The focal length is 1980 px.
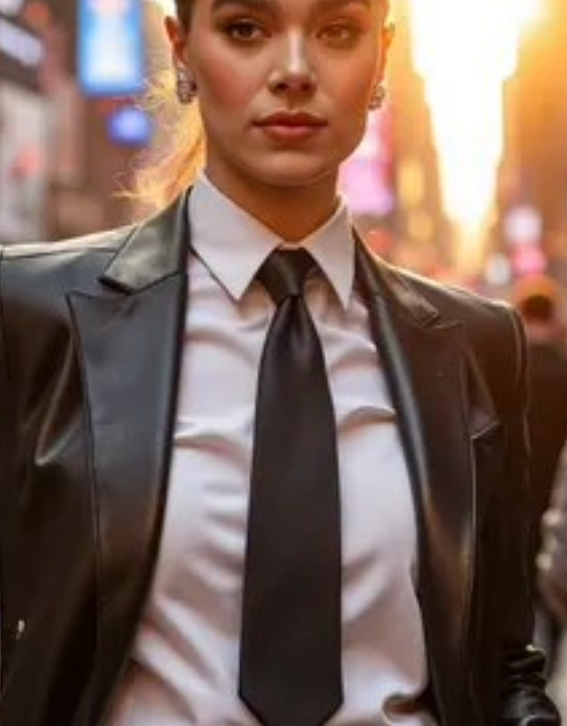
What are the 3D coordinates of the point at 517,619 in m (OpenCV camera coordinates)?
(0.30, 0.33, 2.53)

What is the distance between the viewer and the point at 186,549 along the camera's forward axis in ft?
7.12

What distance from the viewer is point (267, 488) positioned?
7.12 feet

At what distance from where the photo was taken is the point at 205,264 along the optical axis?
7.67 feet

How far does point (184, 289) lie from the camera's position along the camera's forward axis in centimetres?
229

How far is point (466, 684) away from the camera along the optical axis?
2.29 m

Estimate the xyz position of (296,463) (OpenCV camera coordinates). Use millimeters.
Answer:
(15, 111, 2187)

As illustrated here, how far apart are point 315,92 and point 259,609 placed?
0.59 m

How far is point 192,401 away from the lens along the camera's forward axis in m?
2.25

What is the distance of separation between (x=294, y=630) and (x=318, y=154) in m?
0.55

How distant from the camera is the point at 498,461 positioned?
2454 mm

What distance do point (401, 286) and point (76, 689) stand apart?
646 millimetres

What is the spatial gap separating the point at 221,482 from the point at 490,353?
473mm

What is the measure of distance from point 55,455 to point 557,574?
3025mm

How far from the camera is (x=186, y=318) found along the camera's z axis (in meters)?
2.29

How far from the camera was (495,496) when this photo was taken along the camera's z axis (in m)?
2.45

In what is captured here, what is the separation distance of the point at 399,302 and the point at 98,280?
37 centimetres

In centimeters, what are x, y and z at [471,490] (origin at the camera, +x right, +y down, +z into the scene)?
(22, 15, 234)
